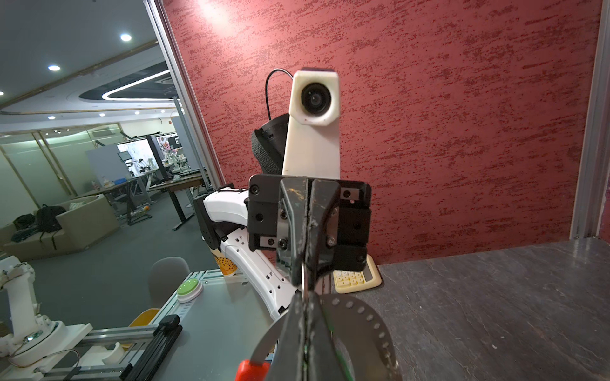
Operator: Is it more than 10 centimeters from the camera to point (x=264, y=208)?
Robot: yes
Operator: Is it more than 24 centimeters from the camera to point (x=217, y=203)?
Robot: yes
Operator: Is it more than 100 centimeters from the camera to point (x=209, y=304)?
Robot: no
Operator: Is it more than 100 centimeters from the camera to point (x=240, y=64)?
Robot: no
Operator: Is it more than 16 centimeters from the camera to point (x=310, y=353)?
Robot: no
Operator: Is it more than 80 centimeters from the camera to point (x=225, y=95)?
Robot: no
